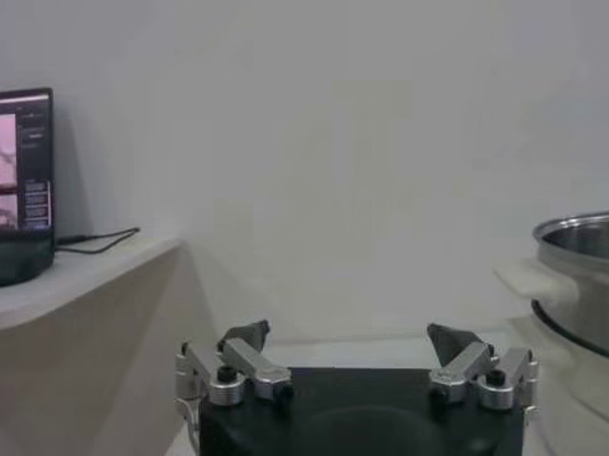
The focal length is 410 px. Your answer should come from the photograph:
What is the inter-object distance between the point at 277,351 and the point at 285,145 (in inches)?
13.23

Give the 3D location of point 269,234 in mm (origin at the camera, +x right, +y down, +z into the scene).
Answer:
(-56, 12, 685)

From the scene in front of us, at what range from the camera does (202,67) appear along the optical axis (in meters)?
0.661

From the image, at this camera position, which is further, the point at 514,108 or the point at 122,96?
the point at 122,96

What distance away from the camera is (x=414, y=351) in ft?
2.030

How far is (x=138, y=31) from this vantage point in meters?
0.668

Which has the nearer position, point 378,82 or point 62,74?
point 378,82

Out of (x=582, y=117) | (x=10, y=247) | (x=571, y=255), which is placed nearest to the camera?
(x=571, y=255)

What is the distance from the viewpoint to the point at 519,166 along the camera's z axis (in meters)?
0.606

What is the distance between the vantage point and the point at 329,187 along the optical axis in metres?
0.658

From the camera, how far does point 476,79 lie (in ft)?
1.961

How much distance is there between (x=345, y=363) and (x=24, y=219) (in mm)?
553

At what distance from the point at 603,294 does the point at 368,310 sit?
0.419 m

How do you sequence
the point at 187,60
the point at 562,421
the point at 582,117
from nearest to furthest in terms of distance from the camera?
the point at 562,421, the point at 582,117, the point at 187,60

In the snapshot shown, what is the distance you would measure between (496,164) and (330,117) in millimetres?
269

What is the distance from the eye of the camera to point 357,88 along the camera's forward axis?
628 mm

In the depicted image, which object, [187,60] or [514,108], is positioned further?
[187,60]

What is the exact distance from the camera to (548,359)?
332 mm

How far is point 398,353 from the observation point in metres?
0.617

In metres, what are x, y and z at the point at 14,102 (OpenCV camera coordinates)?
(-0.463, -0.201, 0.683)

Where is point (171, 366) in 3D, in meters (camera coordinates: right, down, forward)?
(-0.236, 0.247, 0.745)

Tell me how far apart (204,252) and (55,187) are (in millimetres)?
252

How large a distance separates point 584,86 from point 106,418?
3.231ft
